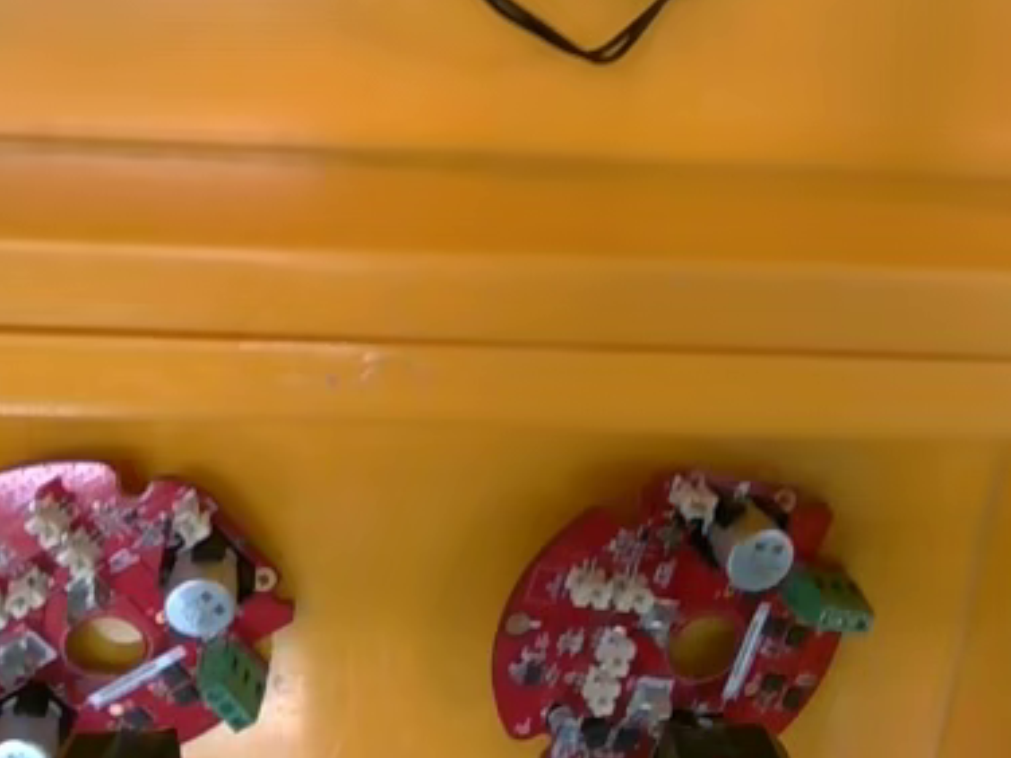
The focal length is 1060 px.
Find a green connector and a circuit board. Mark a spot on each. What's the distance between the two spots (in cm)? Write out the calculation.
Green connector: at (227, 678), depth: about 25.0 cm
Circuit board: at (603, 638), depth: about 25.2 cm
Gap in the image plane: about 9.0 cm
Depth gap = 25.2 - 25.0 = 0.2 cm
Total distance = sqrt(gap in the image plane^2 + depth gap^2) = sqrt(9.0^2 + 0.2^2) = 9.0 cm
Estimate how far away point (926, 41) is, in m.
0.229
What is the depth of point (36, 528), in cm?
23.1
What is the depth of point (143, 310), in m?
0.175
